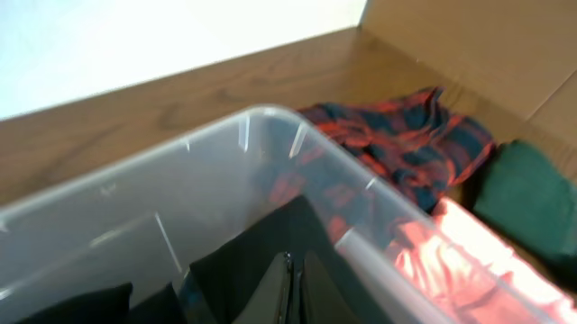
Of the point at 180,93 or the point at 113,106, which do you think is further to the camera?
the point at 180,93

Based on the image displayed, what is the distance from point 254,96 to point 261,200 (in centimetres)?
22.9

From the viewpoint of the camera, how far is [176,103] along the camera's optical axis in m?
0.383

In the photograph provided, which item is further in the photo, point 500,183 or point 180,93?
point 180,93

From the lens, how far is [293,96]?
449 millimetres

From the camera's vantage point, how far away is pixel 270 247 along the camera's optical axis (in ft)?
0.552

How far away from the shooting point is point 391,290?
0.540ft

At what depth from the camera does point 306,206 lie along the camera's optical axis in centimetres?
18.5

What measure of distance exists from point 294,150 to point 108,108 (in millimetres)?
275

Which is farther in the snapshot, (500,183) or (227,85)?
(227,85)

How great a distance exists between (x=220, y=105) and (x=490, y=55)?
1.729 feet

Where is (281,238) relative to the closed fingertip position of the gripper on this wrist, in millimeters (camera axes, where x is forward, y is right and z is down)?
(77, -4, 11)

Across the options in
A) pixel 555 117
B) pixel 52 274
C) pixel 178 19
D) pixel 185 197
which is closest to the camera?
pixel 52 274

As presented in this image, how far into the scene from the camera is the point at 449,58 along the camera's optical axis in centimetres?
61.0

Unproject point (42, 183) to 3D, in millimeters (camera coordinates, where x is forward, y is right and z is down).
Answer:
(268, -229, 19)

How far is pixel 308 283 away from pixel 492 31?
665 mm

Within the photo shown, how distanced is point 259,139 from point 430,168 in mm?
214

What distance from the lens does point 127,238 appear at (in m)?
0.161

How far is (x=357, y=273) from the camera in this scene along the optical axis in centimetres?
17.4

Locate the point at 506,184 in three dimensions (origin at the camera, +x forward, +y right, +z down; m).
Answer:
(0.349, 0.260, 0.026)

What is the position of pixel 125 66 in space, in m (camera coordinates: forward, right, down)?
(0.367, -0.208, -0.122)

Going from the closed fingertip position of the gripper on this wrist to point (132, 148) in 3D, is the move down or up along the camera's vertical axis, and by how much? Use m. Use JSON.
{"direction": "up", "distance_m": 0.050}

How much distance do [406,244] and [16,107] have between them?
40.1 cm

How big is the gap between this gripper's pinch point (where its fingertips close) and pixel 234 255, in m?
0.079

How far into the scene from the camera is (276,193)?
228 mm

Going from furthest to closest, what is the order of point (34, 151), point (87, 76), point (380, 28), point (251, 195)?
point (380, 28) → point (87, 76) → point (34, 151) → point (251, 195)

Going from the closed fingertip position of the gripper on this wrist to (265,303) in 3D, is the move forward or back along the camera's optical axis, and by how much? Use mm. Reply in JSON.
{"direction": "back", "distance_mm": 33}
